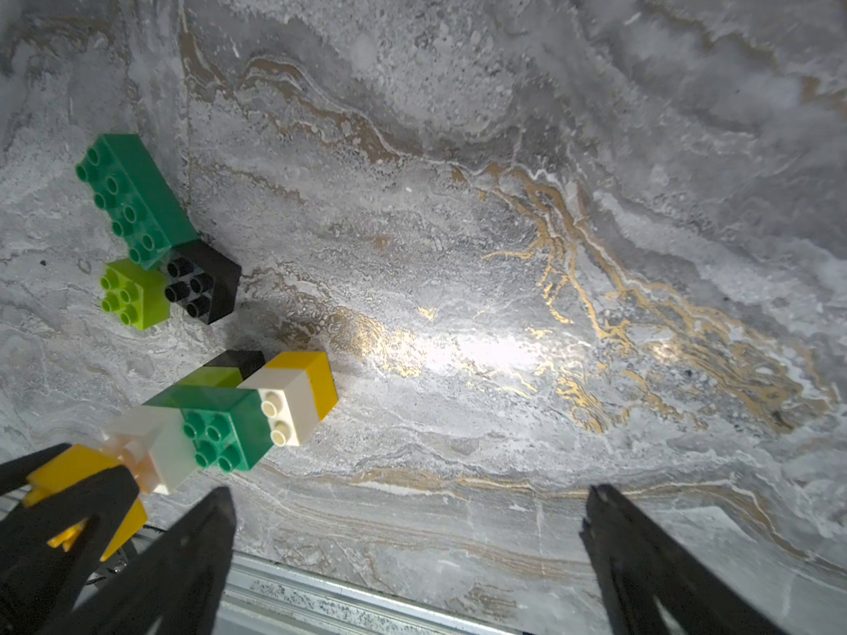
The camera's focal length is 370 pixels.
[request] Quick one: lateral offset from the jaws to the green brick at pixel (118, 169) (inches)?
[reply] 6.4 inches to the left
[request] vertical offset of the green brick at pixel (118, 169) from the tool axis in the gripper's frame (inches)?
[reply] 2.2 inches up
[request] How far should I advance the hand so its fingertips are level with the green brick at pixel (118, 169) (inches)?
[reply] about 5.6 inches
